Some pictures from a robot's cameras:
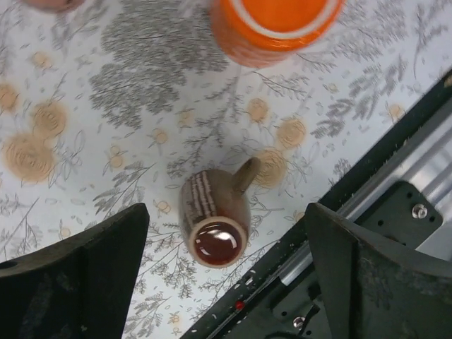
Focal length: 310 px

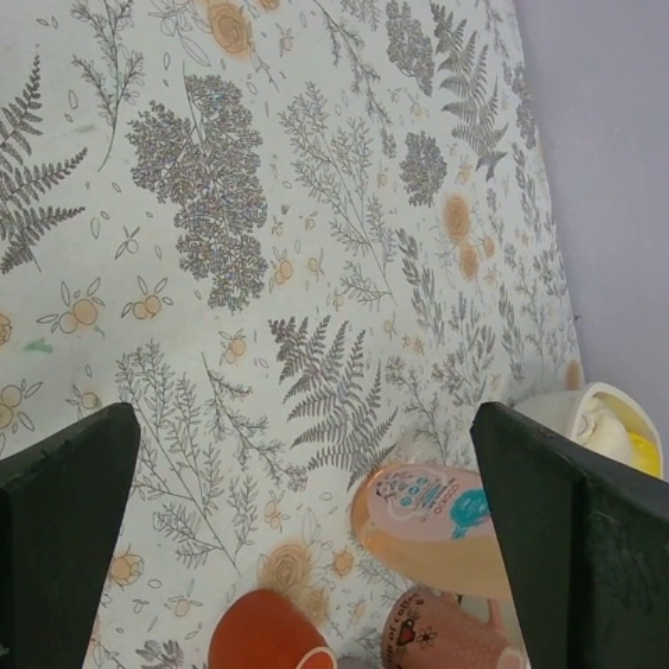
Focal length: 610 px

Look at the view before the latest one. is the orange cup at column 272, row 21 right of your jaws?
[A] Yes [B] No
A
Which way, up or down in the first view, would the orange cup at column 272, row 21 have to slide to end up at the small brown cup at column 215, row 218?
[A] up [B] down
B
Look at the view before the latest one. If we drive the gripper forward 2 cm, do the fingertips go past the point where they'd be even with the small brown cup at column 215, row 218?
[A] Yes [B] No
B
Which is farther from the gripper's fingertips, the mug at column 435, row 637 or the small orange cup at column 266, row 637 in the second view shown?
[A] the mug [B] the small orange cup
A
